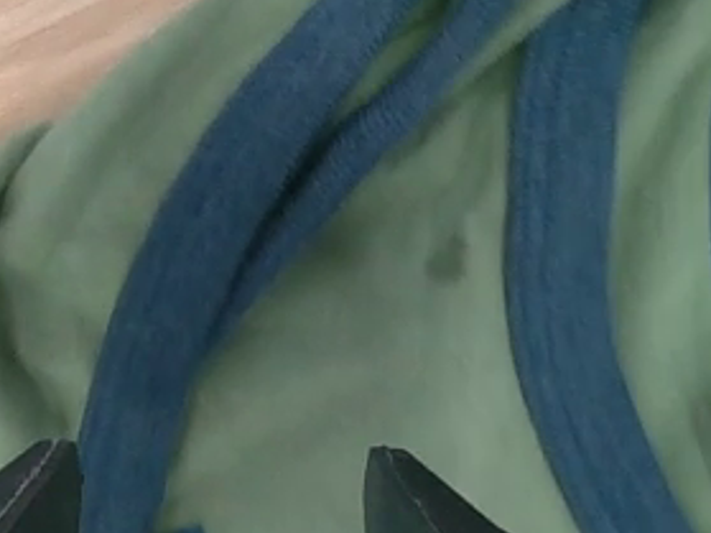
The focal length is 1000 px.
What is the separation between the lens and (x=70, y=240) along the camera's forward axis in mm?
180

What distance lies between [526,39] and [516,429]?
0.219 ft

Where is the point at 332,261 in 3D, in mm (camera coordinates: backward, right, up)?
(-181, -4, 1)

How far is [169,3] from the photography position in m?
0.18

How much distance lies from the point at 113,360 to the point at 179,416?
0.053 feet

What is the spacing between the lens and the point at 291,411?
184 millimetres

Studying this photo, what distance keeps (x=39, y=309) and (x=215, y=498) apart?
0.05m

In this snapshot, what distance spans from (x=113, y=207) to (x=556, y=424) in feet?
0.29

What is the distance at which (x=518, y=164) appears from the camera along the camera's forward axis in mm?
174

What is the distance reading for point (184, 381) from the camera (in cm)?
18.0

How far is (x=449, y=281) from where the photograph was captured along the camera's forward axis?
0.589 ft

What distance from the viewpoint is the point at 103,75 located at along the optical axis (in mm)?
184

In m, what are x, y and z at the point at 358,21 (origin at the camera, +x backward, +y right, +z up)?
(-0.171, 0.000, 0.040)

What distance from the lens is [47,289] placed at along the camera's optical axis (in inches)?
7.19

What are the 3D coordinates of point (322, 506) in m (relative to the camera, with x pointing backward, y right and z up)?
(-0.185, -0.006, -0.045)

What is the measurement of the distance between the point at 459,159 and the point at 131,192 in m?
0.06

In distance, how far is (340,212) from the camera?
180 mm

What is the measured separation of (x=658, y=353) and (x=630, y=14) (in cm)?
5.6
